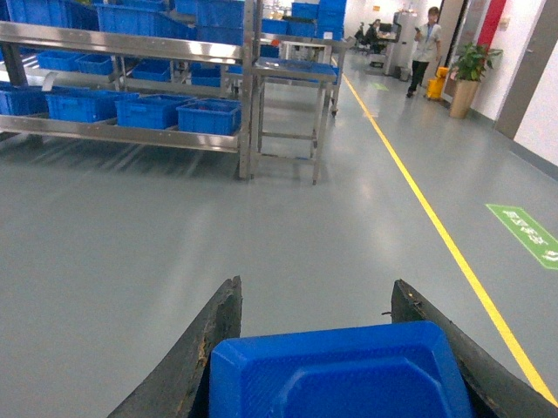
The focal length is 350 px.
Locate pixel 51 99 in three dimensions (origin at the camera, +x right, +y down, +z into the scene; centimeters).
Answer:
(-150.4, -75.9, 224.7)

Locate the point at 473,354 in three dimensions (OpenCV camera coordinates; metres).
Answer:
(0.037, 0.027, 0.069)

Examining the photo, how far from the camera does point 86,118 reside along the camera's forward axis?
229.4 centimetres

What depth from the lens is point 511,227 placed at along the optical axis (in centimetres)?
233.2

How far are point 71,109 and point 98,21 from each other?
57.1 cm

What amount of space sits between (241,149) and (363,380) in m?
2.477

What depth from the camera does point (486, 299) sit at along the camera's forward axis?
5.522 feet

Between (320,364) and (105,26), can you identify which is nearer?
(320,364)

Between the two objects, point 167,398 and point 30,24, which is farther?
point 30,24

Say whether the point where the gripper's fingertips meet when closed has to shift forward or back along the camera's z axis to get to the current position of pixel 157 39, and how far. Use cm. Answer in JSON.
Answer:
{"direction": "forward", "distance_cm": 190.3}

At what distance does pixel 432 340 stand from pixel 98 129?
2597 mm

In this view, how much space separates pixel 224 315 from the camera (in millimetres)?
87

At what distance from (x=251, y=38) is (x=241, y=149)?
705 mm

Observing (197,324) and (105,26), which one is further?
(105,26)

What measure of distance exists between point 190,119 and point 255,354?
2376mm

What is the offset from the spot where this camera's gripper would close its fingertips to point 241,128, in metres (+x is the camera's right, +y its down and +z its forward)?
(-0.313, -0.629, 2.292)

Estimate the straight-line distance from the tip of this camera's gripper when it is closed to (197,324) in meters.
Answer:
0.037

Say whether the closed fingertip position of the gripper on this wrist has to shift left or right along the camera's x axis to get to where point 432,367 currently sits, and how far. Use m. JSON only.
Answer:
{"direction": "right", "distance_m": 0.019}

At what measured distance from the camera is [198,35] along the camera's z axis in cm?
243.4

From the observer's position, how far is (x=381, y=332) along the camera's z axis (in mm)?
66

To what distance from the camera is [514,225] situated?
236.2cm

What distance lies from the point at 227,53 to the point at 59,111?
3.878 feet

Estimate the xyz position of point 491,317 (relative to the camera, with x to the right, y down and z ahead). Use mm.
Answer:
(918, 450, 1579)

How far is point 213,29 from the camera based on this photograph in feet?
7.929

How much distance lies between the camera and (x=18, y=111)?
2262 millimetres
